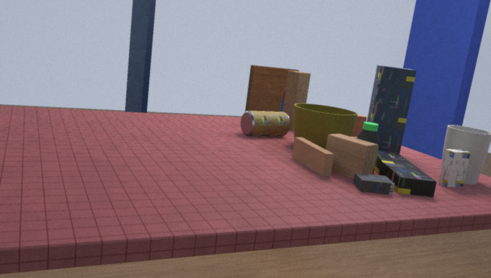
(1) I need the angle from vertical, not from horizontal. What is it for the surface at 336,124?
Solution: 6 deg
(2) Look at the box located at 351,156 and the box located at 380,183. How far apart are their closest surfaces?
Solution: 1.9 centimetres
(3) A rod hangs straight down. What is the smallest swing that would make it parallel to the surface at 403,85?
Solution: 0 deg
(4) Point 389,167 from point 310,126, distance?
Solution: 23.6 centimetres
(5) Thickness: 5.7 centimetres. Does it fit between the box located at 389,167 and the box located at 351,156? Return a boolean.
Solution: False
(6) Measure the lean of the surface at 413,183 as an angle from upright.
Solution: 0 deg
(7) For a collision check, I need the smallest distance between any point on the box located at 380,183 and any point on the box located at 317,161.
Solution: 4.8 centimetres
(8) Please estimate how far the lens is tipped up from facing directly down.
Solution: 78 deg
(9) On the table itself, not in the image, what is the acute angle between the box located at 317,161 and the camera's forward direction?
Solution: 21 deg
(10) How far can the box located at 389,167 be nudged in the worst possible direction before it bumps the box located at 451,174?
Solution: 5.2 centimetres
